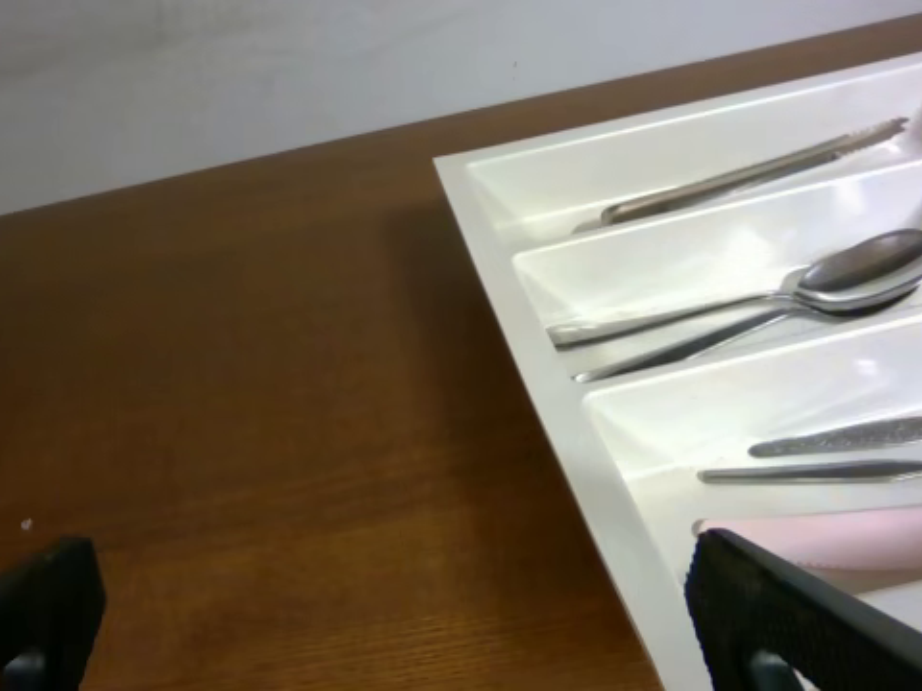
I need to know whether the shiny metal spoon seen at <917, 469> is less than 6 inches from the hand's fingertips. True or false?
false
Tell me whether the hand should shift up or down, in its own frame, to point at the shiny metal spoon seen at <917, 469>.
down
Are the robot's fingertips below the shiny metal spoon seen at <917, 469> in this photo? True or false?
true
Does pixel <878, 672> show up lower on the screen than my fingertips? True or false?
true
